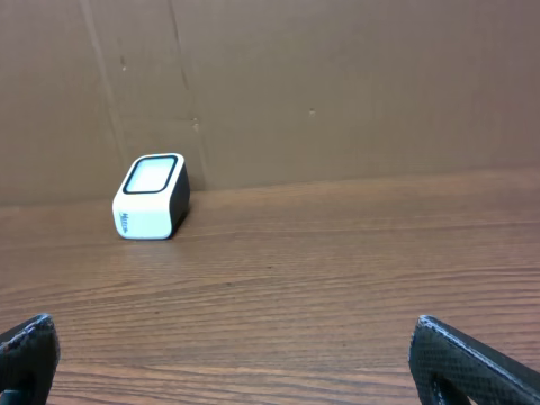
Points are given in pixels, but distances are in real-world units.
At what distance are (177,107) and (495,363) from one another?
23.32 inches

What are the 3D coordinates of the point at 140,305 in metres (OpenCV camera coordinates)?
(-0.142, 0.113, 0.387)

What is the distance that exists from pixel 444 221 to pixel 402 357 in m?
0.23

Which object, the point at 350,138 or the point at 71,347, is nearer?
the point at 71,347

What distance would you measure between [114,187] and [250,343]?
1.532 ft

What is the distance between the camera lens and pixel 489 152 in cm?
59.6

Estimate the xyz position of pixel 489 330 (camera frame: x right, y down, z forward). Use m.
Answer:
(0.180, 0.105, 0.320)

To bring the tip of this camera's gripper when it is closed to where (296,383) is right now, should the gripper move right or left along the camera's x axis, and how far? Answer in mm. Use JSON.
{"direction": "right", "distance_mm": 30}

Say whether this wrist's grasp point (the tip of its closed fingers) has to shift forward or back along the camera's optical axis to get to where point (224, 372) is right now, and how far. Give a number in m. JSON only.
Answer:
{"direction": "forward", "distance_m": 0.208}

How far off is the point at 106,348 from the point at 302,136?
16.58 inches

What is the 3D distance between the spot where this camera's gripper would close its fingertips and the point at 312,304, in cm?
28.5

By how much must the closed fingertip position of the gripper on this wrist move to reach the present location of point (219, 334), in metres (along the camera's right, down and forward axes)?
(-0.037, 0.090, 0.247)

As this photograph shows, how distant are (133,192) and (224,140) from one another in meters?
0.18

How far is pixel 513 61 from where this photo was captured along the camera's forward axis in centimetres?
54.0

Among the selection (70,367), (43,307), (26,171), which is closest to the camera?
(70,367)

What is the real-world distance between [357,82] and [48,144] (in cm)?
55.4

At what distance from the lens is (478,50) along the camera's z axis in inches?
21.12

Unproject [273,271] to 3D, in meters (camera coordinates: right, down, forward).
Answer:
(0.004, 0.079, 0.419)

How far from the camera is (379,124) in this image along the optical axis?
589mm

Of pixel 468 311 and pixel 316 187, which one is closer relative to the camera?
pixel 468 311

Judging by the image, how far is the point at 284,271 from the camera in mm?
417

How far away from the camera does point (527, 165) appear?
590 mm

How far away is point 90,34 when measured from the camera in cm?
55.5

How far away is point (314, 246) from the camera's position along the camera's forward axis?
1.494 feet

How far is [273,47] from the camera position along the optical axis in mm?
550

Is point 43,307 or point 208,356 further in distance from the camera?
point 43,307

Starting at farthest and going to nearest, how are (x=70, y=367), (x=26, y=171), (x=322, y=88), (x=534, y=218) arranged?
(x=26, y=171)
(x=322, y=88)
(x=534, y=218)
(x=70, y=367)
